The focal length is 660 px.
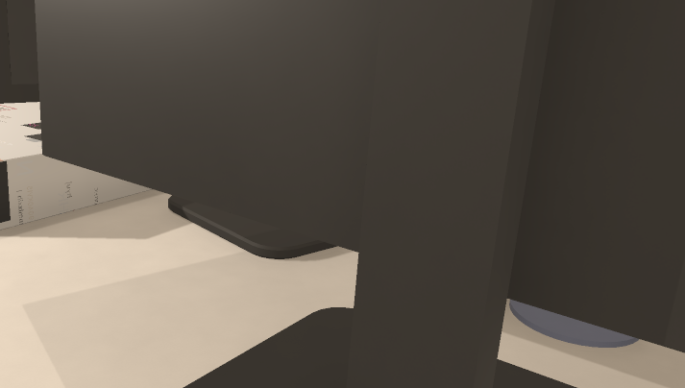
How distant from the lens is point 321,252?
1.745 ft

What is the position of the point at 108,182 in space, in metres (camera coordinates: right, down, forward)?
(-0.214, -0.010, 0.607)

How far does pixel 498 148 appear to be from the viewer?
0.744ft

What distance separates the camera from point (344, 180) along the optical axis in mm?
297

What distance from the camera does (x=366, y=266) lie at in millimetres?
266

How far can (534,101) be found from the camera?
237mm

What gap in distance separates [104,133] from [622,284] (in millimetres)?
286

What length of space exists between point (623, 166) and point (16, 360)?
0.309m

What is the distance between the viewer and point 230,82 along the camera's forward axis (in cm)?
32.2

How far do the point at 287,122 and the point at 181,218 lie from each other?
11.96 inches

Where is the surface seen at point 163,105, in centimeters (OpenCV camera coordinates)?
(-9.4, -4.7, 35.1)

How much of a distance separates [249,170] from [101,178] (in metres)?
0.322

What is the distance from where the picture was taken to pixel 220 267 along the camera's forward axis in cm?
48.6

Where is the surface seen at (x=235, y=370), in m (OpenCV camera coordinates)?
(-0.054, 0.090, 0.337)

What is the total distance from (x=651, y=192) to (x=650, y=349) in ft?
0.755

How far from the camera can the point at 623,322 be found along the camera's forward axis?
0.791 ft

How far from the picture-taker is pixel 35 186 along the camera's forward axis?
541mm
